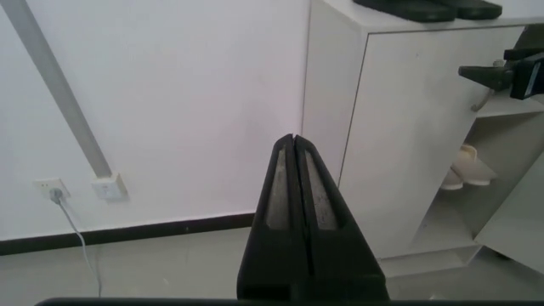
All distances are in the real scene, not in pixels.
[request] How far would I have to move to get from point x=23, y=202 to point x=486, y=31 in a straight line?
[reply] 920 millimetres.
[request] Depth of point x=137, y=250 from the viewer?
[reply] 747 millimetres.
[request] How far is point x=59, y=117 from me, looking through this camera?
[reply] 529 millimetres.
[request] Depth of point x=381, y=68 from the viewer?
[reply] 315 millimetres.
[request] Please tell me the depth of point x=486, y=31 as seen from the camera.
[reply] 312 millimetres.
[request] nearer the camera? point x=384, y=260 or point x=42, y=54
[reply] Point x=42, y=54.
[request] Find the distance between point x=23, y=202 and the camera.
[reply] 640 millimetres.
